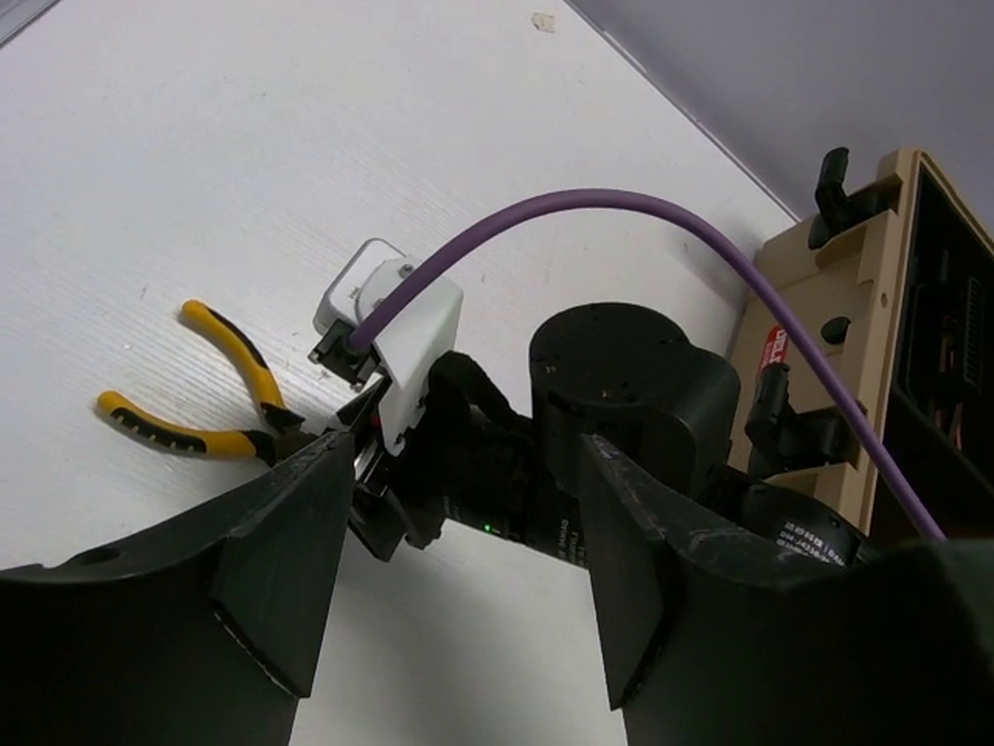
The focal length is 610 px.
Input: Going 0.05 m along the direction the fingers point: short of the pliers at pixel (246, 443) still?
[1] Yes
[2] No
Output: 1
Input: Looking at this frame, should the TCP go left to align with the black latch at pixel (792, 442)?
[1] No
[2] Yes
Output: 1
Input: how much left or right till im lined up with the pliers at pixel (246, 443)
[1] 0.13 m to the right
[2] 0.13 m to the left
Output: 2
Input: In gripper-forward terms, how far away is the black latch at pixel (792, 442) from the tips?
[1] 0.14 m
[2] 0.26 m
[3] 0.08 m
Output: 1
